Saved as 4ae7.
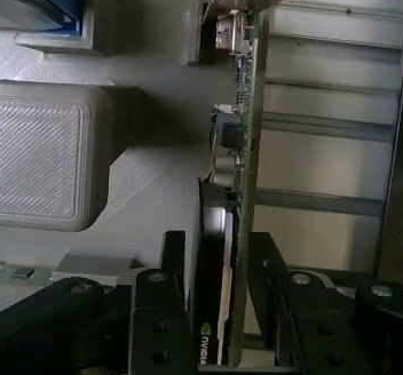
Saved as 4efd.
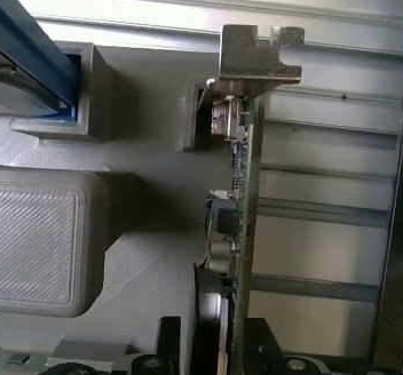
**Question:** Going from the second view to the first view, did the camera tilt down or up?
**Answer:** down

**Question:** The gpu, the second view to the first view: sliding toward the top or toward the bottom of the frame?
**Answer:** toward the top

